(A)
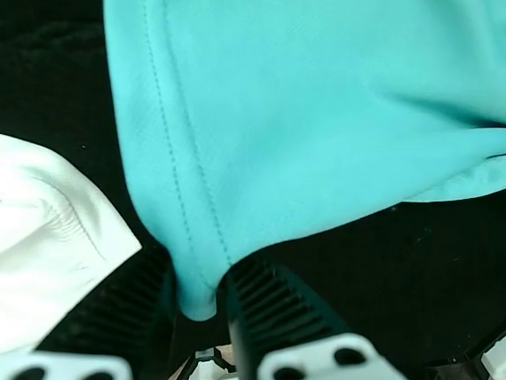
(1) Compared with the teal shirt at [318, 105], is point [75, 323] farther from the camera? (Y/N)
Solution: N.
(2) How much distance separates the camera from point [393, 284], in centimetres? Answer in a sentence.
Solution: The distance from the camera to point [393, 284] is 24.8 centimeters.
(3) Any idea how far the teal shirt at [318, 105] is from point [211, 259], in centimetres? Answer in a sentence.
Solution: Measured in 3D, the distance from the teal shirt at [318, 105] to point [211, 259] is 7.5 centimeters.
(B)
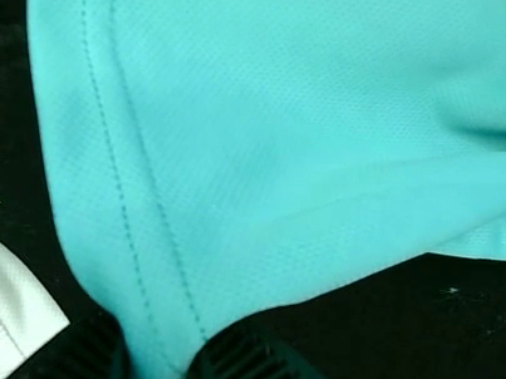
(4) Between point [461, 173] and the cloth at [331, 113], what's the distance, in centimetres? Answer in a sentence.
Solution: The estimated distance from the cloth at [331, 113] to point [461, 173] is 4.2 centimeters.
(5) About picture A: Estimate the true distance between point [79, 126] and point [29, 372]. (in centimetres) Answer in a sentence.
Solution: A string stretched from point [79, 126] to point [29, 372] would measure 12.5 centimeters.
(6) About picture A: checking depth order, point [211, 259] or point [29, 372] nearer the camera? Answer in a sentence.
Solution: Between point [211, 259] and point [29, 372], the lens is nearest to point [29, 372].
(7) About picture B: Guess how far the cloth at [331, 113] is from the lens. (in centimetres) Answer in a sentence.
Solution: The picture puts the cloth at [331, 113] at a depth of 15.6 centimeters.
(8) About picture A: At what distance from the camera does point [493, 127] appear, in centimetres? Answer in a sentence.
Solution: In camera coordinates, point [493, 127] has a depth of 17.6 centimeters.
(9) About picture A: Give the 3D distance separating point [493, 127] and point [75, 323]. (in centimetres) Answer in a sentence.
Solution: Point [75, 323] lies at a distance from point [493, 127] of about 17.8 centimeters.
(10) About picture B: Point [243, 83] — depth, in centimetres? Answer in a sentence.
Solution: Point [243, 83] is at a depth of 14.8 centimeters.
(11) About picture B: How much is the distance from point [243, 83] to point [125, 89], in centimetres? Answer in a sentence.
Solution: The straight-line distance between point [243, 83] and point [125, 89] is 3.0 centimeters.
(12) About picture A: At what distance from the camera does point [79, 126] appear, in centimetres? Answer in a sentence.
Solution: The distance between the camera and point [79, 126] comes out to 17.5 centimeters.
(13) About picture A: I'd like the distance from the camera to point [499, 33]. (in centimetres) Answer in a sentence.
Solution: The picture puts point [499, 33] at a depth of 16.1 centimeters.
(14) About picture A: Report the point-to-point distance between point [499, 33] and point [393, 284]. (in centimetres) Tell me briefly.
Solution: Straight-line distance, point [499, 33] to point [393, 284]: 14.9 centimeters.
